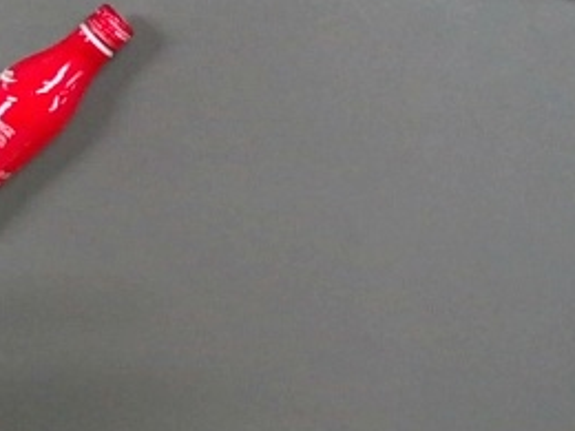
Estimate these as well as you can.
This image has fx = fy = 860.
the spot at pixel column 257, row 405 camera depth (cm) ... 61.5
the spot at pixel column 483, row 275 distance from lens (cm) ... 60.8
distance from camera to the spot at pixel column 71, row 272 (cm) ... 59.2
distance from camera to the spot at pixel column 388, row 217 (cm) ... 59.7
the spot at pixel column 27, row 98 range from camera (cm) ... 52.0
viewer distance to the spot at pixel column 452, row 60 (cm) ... 58.2
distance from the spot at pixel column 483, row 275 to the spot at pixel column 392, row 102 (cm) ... 13.8
